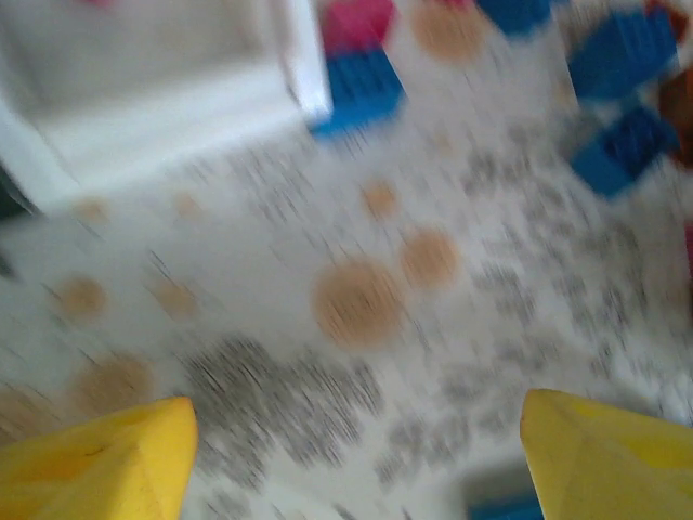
**Given a maximum fingertip travel of 0.3 meters, is the magenta-pink lego seen at (357, 26) within reach of the gripper?**
yes

**left or right: which way does the magenta-pink lego seen at (357, 26) go to reach the flipped blue brick seen at (614, 159)?**
right

**Relative position in the image: is the flipped blue brick seen at (614, 159) right or left of the blue lego seen at (366, 89)?**
right

**Considering only vertical motion in the image, which direction moves the gripper toward the flipped blue brick seen at (614, 159)?**
up

